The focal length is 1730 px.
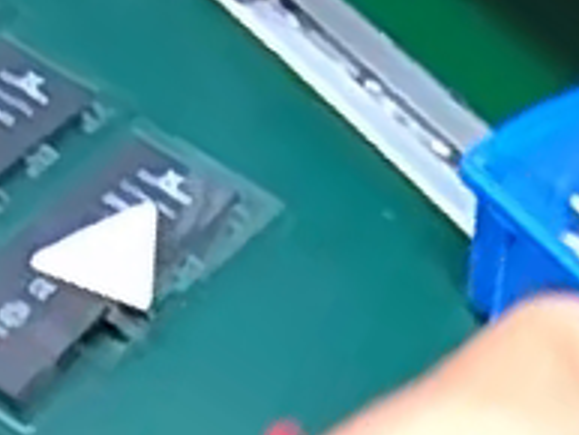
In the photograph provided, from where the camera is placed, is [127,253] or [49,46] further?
[49,46]

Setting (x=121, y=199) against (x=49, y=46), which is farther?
(x=49, y=46)

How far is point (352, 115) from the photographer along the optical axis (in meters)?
0.658

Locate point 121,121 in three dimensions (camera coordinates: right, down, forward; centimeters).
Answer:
(-6.3, -3.6, 64.5)

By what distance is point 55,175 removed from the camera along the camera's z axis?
24.71 inches

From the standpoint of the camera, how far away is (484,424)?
379mm

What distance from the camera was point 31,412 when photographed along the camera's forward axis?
1.832ft

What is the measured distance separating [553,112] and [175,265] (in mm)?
139

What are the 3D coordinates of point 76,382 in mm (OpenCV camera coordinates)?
(-69, 53, 567)

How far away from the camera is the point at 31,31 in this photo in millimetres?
683

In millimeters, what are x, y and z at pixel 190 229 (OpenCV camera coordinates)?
(-34, 4, 603)

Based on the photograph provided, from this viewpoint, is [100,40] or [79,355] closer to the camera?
[79,355]

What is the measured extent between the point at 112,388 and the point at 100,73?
0.149 meters

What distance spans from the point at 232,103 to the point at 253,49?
38 mm

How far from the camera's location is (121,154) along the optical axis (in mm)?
634

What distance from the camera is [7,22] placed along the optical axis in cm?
68.2

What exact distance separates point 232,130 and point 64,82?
67 millimetres

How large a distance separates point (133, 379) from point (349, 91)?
0.162 m

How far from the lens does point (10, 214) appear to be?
2.019ft

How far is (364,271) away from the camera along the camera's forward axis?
23.38 inches

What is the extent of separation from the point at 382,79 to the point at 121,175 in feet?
0.391
